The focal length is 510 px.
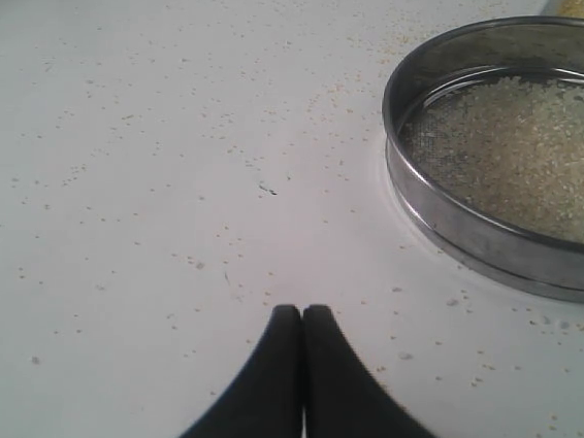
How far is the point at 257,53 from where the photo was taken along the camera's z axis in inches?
17.18

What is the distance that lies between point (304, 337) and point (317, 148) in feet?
0.845

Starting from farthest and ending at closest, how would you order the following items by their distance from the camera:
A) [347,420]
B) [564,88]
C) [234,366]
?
[564,88]
[234,366]
[347,420]

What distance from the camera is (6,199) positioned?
33.3 cm

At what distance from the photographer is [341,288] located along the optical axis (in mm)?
270

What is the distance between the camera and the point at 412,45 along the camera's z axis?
1.394 ft

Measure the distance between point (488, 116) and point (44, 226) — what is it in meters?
0.294

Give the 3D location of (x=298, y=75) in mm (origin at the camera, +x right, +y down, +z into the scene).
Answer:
(5, -116, 409)

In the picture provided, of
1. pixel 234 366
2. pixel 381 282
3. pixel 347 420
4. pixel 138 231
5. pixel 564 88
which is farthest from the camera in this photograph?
pixel 564 88

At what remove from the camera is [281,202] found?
31.4 centimetres

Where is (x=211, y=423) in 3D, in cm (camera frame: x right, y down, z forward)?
(-1.1, 2.8, 7.2)

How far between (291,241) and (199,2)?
327mm

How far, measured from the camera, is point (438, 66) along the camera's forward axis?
13.79 inches

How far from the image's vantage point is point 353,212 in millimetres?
304

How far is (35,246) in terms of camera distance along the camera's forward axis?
30.4 centimetres

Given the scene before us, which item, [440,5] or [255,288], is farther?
[440,5]

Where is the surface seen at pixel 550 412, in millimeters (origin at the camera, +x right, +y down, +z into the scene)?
(111, 83, 221)

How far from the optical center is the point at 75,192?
333 millimetres

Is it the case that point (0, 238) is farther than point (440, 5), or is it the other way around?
point (440, 5)

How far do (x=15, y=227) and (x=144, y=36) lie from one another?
234 millimetres

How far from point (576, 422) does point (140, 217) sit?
24.9 centimetres

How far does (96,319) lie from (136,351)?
0.104 feet

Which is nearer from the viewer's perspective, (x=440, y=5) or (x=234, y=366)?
(x=234, y=366)
